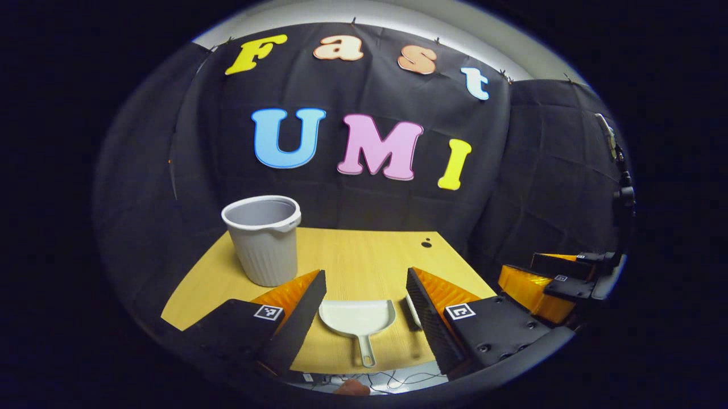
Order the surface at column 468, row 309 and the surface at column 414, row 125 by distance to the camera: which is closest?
the surface at column 468, row 309
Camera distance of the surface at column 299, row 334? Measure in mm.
approximately 74 mm
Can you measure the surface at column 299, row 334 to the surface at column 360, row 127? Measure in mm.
approximately 519 mm
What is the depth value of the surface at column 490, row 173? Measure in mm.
approximately 583 mm
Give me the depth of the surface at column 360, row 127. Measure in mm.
approximately 468 mm
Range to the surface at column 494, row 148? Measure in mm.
approximately 532 mm
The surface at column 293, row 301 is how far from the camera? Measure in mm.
approximately 87 mm
